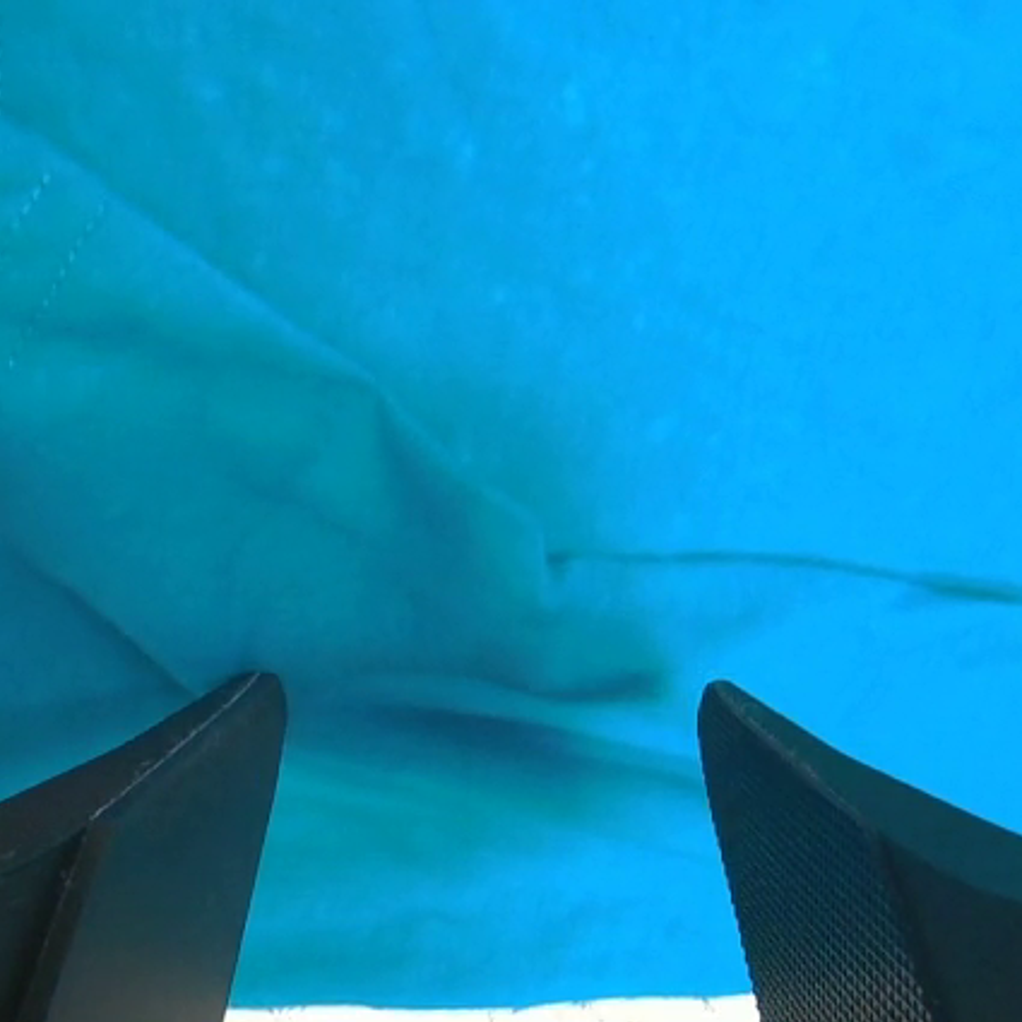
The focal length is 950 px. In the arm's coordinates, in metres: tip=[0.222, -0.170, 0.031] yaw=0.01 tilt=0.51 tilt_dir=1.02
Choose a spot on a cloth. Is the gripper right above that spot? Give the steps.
Cloth: at (501, 373)
Going straight down, the gripper lands at: (455, 648)
Offset right in the image: about 0.007 m
Offset up in the image: about 0.048 m
Image right, in the arm's axes = (cos(yaw), sin(yaw)) = (cos(0.01), sin(0.01)) = (1.000, 0.010)
Image up, in the arm's axes = (-sin(yaw), cos(yaw)) = (-0.010, 1.000)
Move = offset right * image right + offset up * image up = 0.007 * (1.000, 0.010) + 0.048 * (-0.010, 1.000) = (0.007, 0.048) m
New position = tip + move = (0.222, -0.170) + (0.007, 0.048) = (0.229, -0.122) m
Distance to move = sqrt(0.007^2 + 0.048^2) = 0.049 m
Lined up (within 0.02 m)? 0.049 >= 0.02, so no
